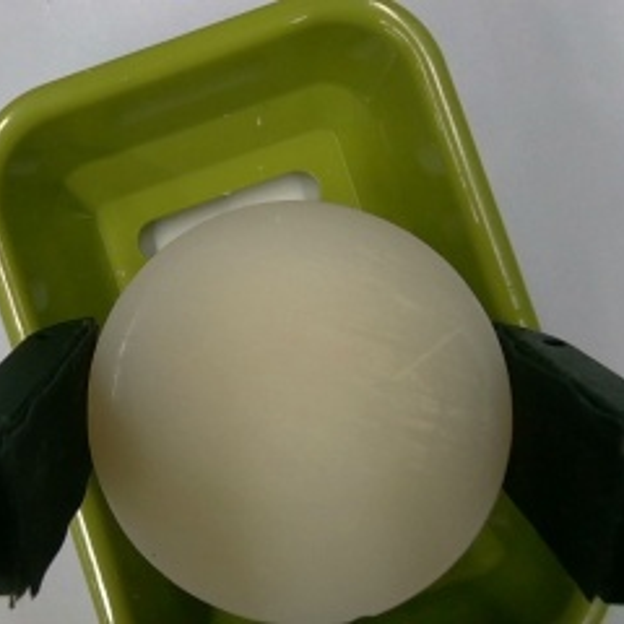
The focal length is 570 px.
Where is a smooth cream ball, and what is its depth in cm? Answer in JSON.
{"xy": [300, 383], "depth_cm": 7.4}
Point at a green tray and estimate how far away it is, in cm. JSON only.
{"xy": [300, 89], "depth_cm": 12.1}
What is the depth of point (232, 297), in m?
0.075
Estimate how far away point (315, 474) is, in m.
0.073
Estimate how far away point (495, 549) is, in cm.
11.7
